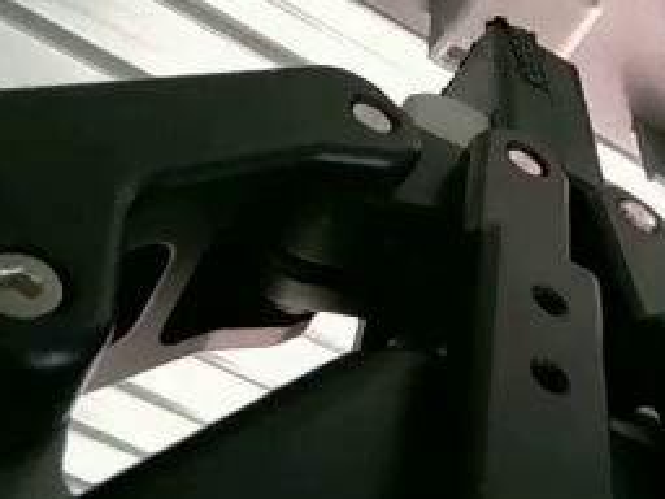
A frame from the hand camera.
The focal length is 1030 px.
Question: distance camera the spot at pixel (281, 50)
(A) 9.9 inches
(B) 15.6 inches
Answer: (B) 15.6 inches

Question: how far behind the spot at pixel (528, 398), depth-wise, is the spot at pixel (411, 180)?
(A) 1.4 inches
(B) 2.5 inches
Answer: (A) 1.4 inches

Question: Compute the depth of the spot at pixel (648, 89) in camera coordinates.
(A) 8.5 inches
(B) 26.5 inches
(C) 4.8 inches
(D) 15.0 inches
Answer: (D) 15.0 inches

